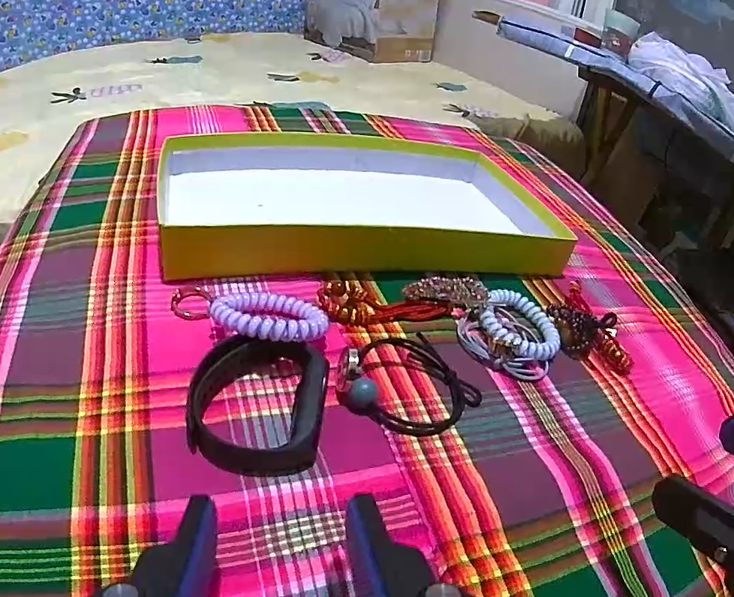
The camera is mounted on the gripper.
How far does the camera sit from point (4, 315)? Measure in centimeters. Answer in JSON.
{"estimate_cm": 18.4}
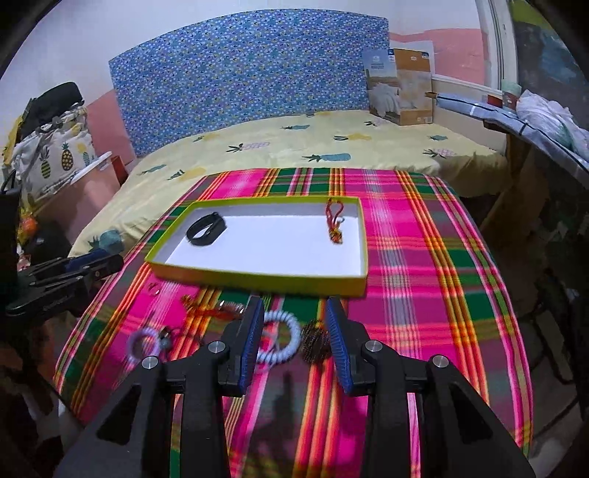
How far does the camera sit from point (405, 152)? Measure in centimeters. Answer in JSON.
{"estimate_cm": 74.2}
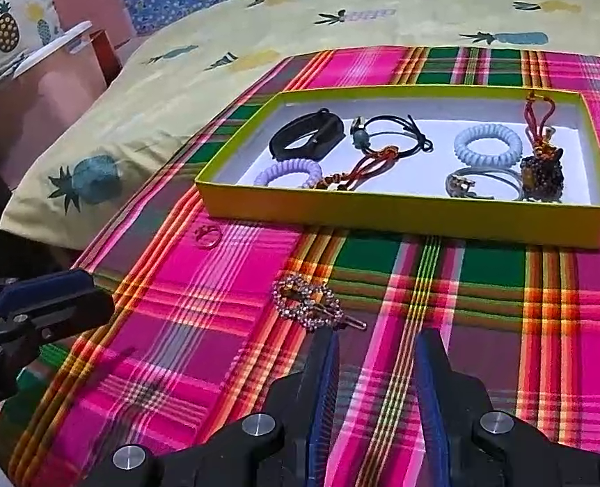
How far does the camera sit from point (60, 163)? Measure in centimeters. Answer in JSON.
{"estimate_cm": 72.3}
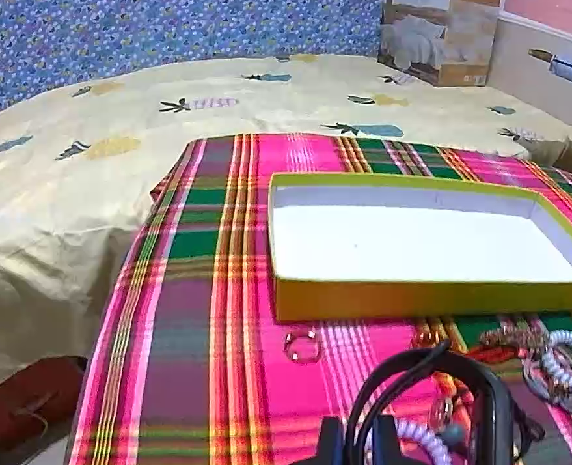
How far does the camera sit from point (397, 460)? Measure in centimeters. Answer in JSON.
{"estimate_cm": 8.2}
